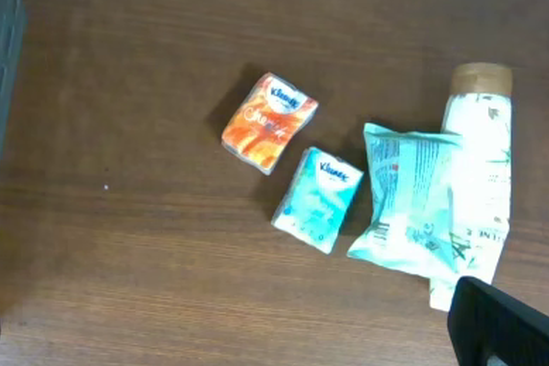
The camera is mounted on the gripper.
**To get the cork-capped tube more centred, should the arm rotate the camera a bit left?**
no

**If the cork-capped tube were pushed sideways toward the image's middle, would it go left or right?**
left

